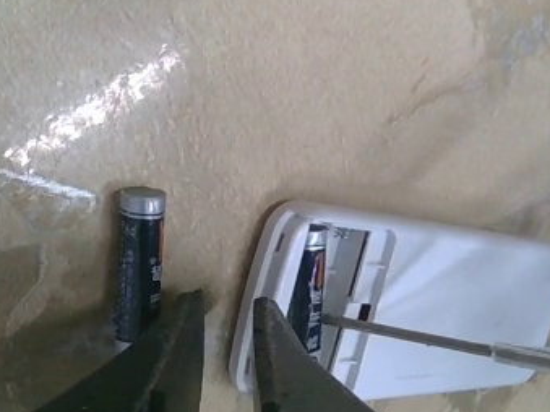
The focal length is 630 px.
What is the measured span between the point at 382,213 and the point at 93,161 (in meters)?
0.08

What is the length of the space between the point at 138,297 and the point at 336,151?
68 millimetres

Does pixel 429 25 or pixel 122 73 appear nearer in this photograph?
pixel 122 73

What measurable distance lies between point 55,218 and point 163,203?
0.88 inches

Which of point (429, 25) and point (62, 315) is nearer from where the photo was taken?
point (62, 315)

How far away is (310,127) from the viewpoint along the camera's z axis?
0.16 metres

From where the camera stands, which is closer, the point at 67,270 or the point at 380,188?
the point at 67,270

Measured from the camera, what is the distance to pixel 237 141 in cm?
15.1

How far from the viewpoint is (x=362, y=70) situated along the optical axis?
0.559 ft

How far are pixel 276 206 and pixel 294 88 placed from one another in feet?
0.10

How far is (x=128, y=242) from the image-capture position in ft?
0.44

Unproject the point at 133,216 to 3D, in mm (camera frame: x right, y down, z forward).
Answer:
(-29, 2, 132)

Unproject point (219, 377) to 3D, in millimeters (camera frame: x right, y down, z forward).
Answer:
(-15, 45, 167)

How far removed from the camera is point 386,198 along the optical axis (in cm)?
19.0

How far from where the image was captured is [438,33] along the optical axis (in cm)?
18.5

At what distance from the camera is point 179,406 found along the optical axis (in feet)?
0.32

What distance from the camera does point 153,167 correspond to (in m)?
0.14

